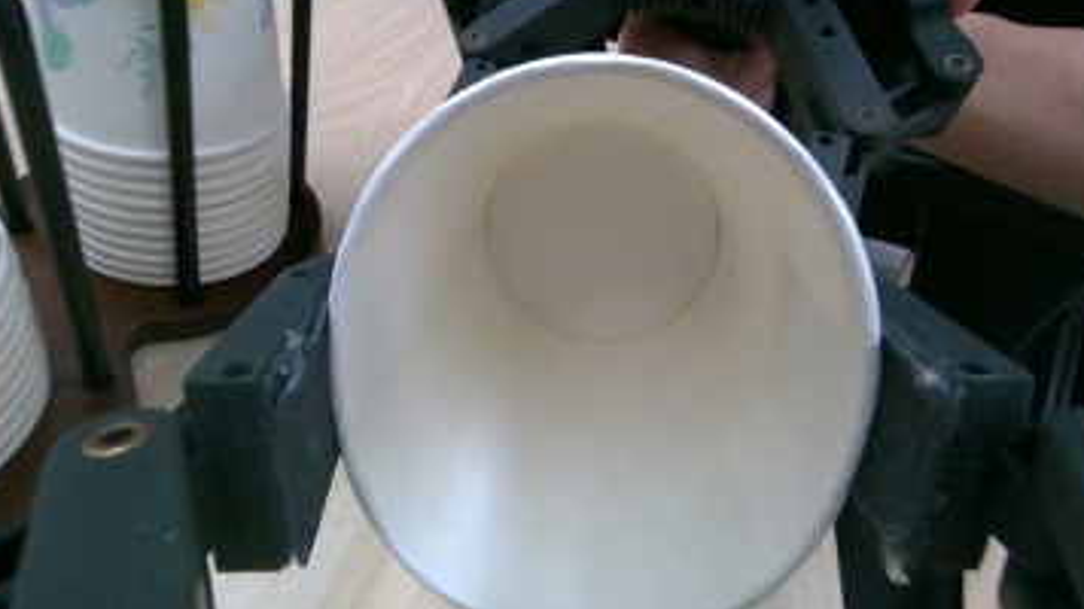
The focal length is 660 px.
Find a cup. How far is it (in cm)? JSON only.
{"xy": [604, 345], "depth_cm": 13.5}
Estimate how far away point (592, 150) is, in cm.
11.6
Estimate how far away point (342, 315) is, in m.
0.081
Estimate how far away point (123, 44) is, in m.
0.164
